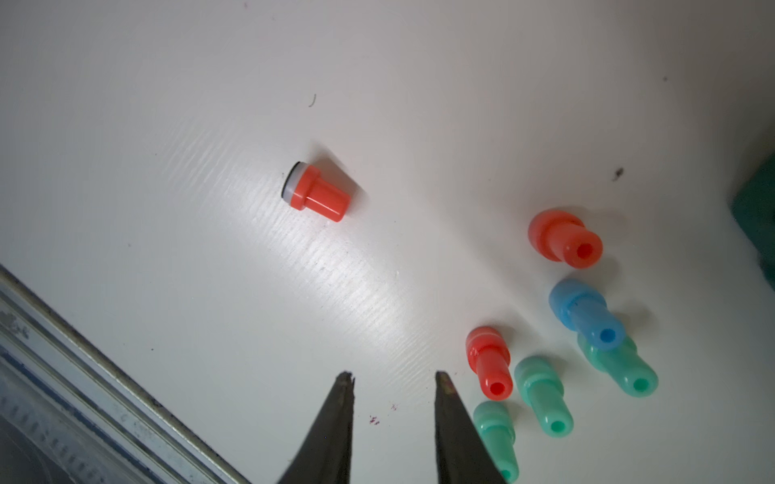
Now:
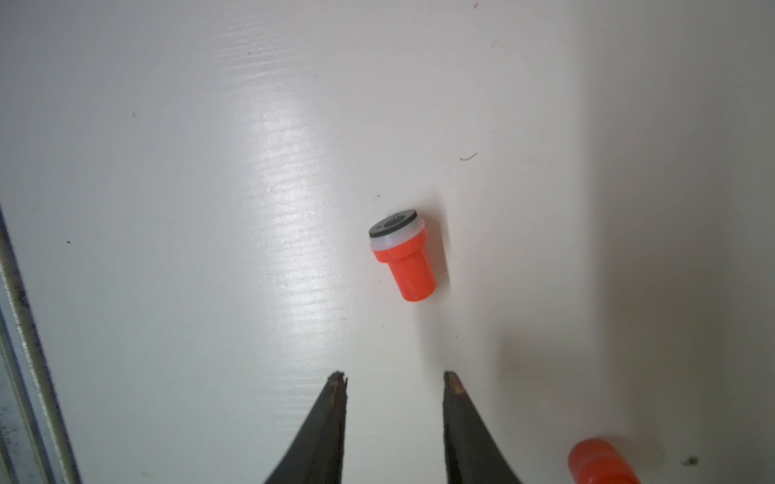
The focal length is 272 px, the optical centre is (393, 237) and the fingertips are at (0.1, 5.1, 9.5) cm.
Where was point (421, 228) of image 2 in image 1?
[306, 168]
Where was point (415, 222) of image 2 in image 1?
[299, 167]
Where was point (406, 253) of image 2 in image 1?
[306, 189]
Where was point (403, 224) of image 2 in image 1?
[291, 172]
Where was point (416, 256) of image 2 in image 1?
[316, 186]
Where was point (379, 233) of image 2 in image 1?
[283, 189]
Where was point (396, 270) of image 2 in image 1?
[313, 206]
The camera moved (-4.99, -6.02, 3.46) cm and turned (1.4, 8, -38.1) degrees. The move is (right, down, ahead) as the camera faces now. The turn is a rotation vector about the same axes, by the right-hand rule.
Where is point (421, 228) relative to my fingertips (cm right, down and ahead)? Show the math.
Same point in image 1: (306, 168)
Lens distortion: small
Corrected for the turn = (306, 168) rotated by (-1.4, -8, 38.1) degrees = (328, 119)
Shift in y = 119 - 228 = -109 px
Pixels from centre = 119 - 237 = -118 px
Depth = (focal length * move down - pixels from centre * move ahead) / shift = (272 * (-6.02) - (-118) * 3.46) / (-109) = (-1637.44 - (-408.28)) / (-109) = -1229.16 / (-109) = 11.3 cm
Right of the camera = (x - centre x) * depth / focal length = (421 - 393) * 11.3 / 272 = 1.2 cm
Down from the camera = (y - centre y) * depth / focal length = (228 - 237) * 11.3 / 272 = -0.4 cm
Offset = (right, down, depth) - fingertips = (1.2, -0.4, 11.3) - (0.1, 5.1, 9.5) = (1.1, -5.5, 1.8) cm
Would the fingertips close on that exact spot? no
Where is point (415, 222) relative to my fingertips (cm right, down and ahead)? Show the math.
Same point in image 1: (299, 167)
Lens distortion: small
Corrected for the turn = (299, 167) rotated by (-1.4, -8, 38.1) degrees = (323, 114)
Shift in y = 114 - 222 = -108 px
Pixels from centre = 114 - 237 = -123 px
Depth = (focal length * move down - pixels from centre * move ahead) / shift = (272 * (-6.02) - (-123) * 3.46) / (-108) = (-1637.44 - (-425.58)) / (-108) = -1211.86 / (-108) = 11.2 cm
Right of the camera = (x - centre x) * depth / focal length = (415 - 393) * 11.2 / 272 = 0.9 cm
Down from the camera = (y - centre y) * depth / focal length = (222 - 237) * 11.2 / 272 = -0.6 cm
Offset = (right, down, depth) - fingertips = (0.9, -0.6, 11.2) - (0.1, 5.1, 9.5) = (0.8, -5.7, 1.7) cm
Would the fingertips close on that exact spot? no
